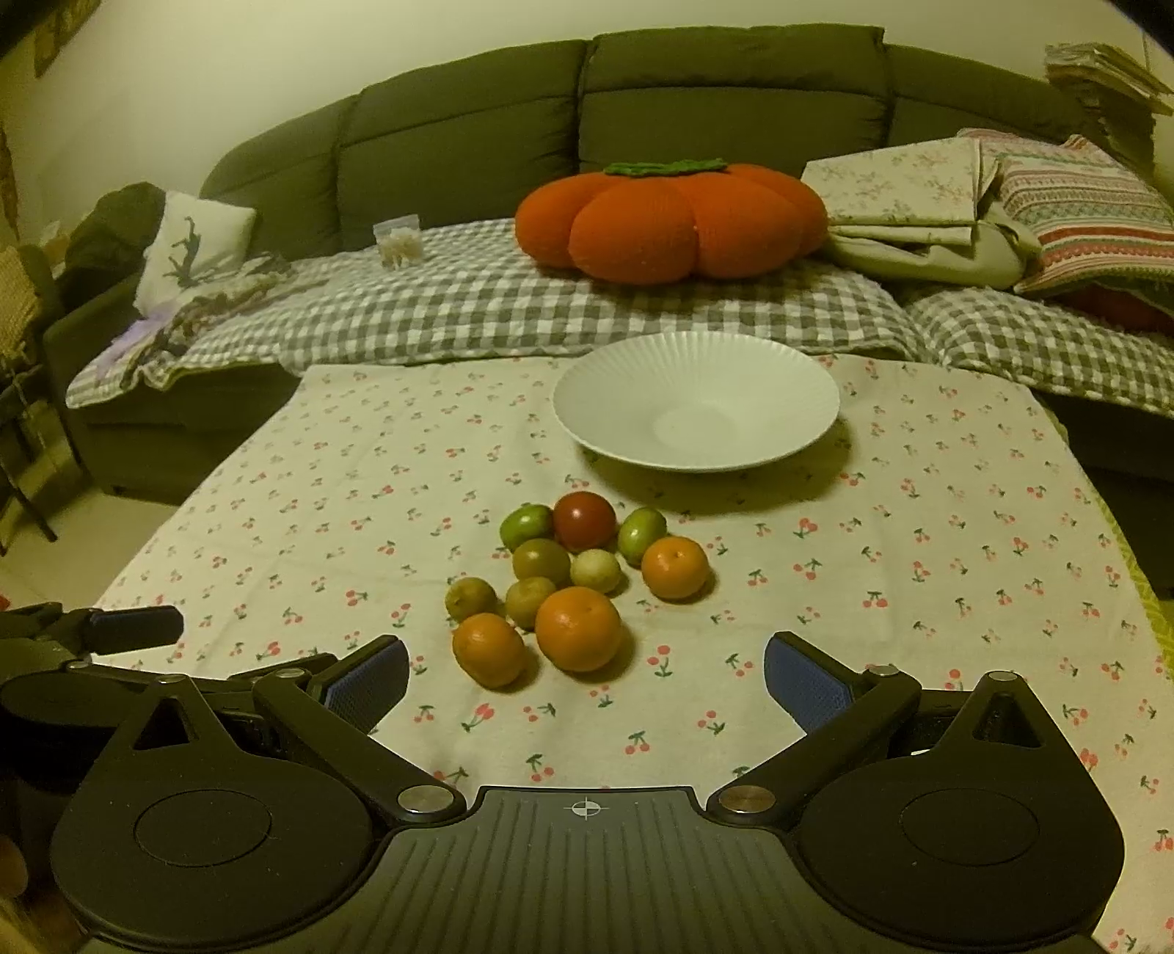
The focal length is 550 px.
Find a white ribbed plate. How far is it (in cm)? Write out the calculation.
Location: (674, 398)
Edges: (552, 401), (839, 401)
Span in pixels = 839 − 552 = 287 px
Real span ≈ 20.5 cm
Depth = focal length × real span ÷ span in pixels = 550 × 20.5 ÷ 287 = 39.3 cm
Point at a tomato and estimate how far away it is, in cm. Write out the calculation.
Location: (585, 518)
Edges: (554, 526), (615, 513)
Span in pixels = √((615 − 554)² + (526 − 513)²) = 62 px
Real span ≈ 3.6 cm
Depth = focal length × real span ÷ span in pixels = 550 × 3.6 ÷ 62 = 31.9 cm
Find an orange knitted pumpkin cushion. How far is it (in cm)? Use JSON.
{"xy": [642, 223], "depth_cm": 46.2}
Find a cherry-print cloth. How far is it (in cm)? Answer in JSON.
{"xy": [939, 538], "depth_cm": 29.0}
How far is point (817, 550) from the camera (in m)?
0.30
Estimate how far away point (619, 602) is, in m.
0.29
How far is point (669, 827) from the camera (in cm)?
5.2
